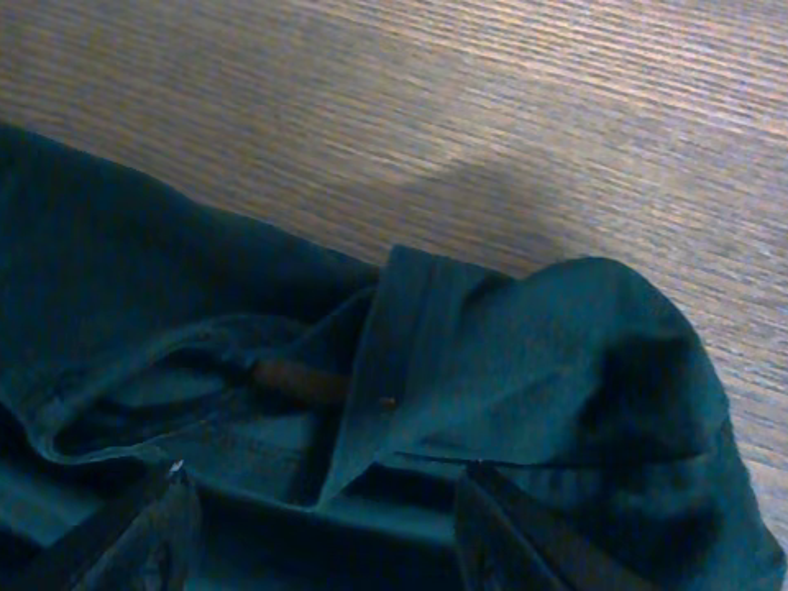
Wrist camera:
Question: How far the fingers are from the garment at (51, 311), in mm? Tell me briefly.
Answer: About 103 mm from the garment at (51, 311).

